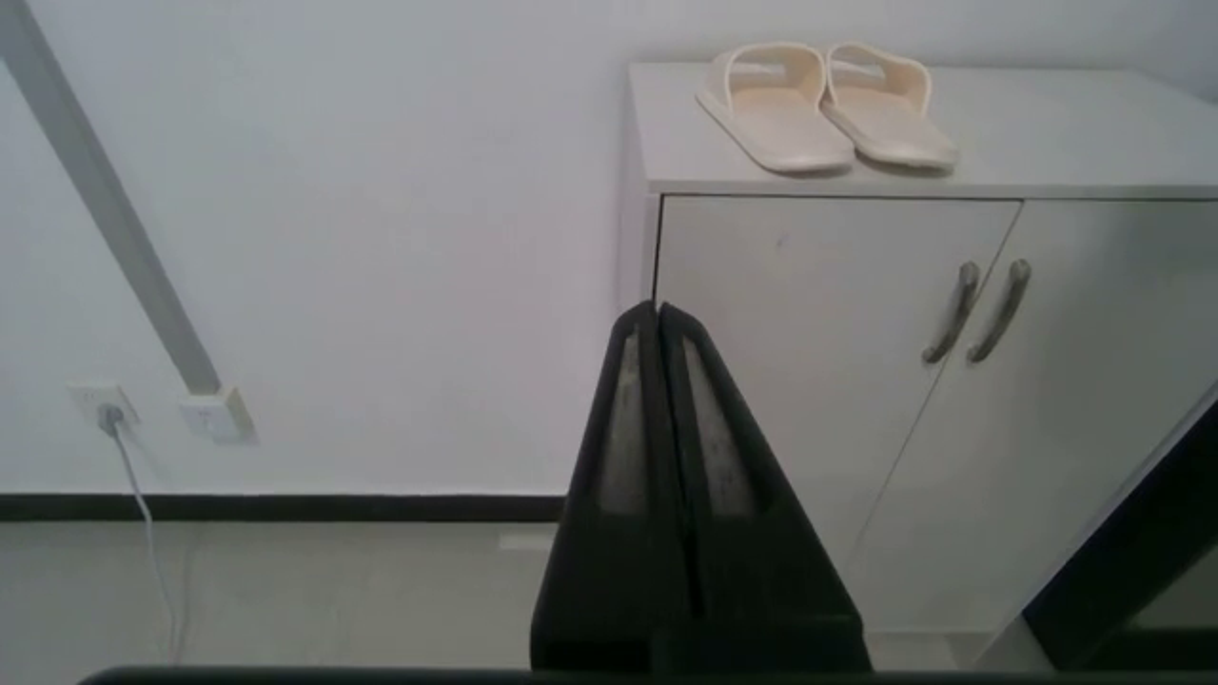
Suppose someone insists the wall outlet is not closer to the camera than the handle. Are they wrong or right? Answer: Right
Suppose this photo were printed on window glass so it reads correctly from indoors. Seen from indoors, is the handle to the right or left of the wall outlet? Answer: Right
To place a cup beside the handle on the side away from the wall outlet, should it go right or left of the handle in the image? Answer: Right
